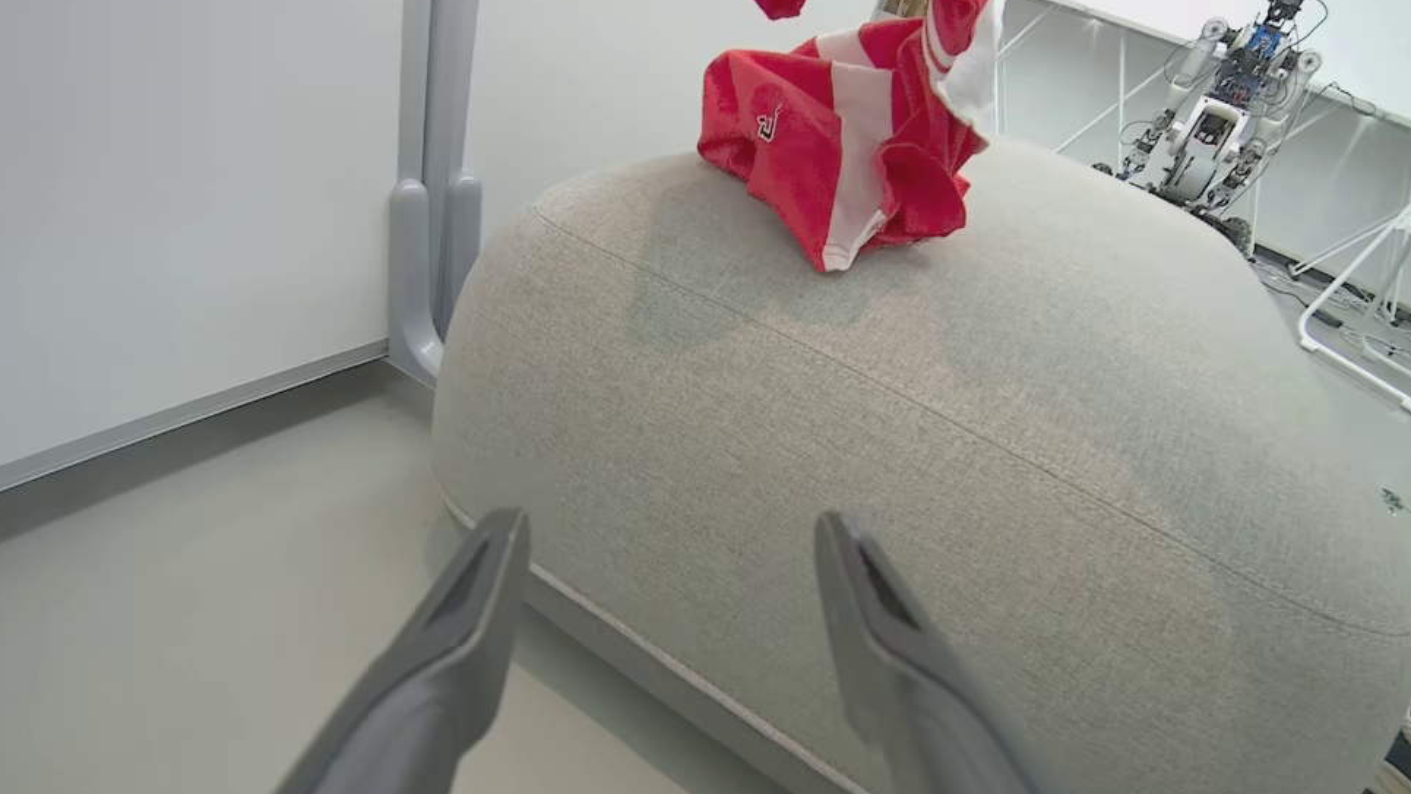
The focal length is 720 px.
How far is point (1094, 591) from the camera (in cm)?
31.5
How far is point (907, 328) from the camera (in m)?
0.36
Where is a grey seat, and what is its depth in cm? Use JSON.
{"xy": [955, 474], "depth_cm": 33.1}
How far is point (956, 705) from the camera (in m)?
0.07
